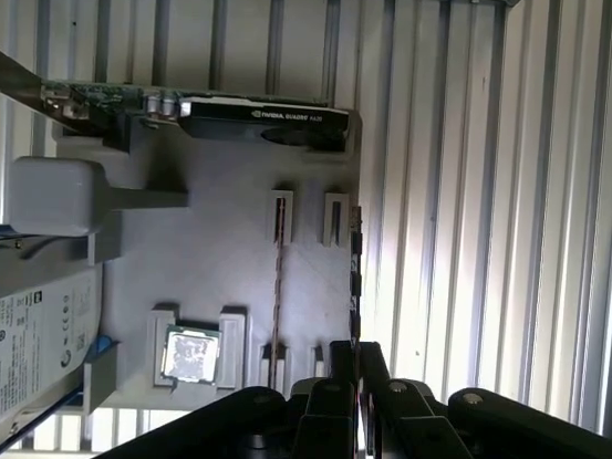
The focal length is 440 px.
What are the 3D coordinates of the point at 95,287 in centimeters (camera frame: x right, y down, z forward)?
(-13.7, 3.7, 29.0)

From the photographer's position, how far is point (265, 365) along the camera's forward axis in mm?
305

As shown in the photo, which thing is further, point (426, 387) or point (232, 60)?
point (232, 60)

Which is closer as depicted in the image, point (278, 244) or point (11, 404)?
point (11, 404)

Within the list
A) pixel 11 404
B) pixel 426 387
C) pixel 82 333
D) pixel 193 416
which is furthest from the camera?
pixel 82 333

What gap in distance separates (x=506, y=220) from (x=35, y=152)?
0.334m

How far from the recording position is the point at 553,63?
0.303 meters

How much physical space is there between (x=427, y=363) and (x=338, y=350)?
0.618 feet

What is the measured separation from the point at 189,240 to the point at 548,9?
0.302m

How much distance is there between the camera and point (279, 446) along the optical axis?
0.105 metres

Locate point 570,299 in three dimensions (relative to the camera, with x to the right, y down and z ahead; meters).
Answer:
(0.198, 0.052, 0.317)

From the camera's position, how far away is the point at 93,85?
0.720ft

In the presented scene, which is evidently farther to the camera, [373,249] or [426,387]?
[373,249]

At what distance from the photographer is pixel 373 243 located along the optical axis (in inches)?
12.21

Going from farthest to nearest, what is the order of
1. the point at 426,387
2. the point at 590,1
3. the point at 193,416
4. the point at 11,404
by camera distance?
the point at 590,1
the point at 11,404
the point at 426,387
the point at 193,416

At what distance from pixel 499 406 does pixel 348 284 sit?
20.5 cm

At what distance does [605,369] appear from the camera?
323mm

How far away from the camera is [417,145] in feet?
1.002

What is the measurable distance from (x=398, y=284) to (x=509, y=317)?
8.8 centimetres

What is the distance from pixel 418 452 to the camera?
0.084m

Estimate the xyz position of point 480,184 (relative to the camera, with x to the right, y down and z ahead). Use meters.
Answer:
(0.126, -0.033, 0.309)

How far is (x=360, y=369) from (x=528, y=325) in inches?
9.04

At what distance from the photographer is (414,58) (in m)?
0.301
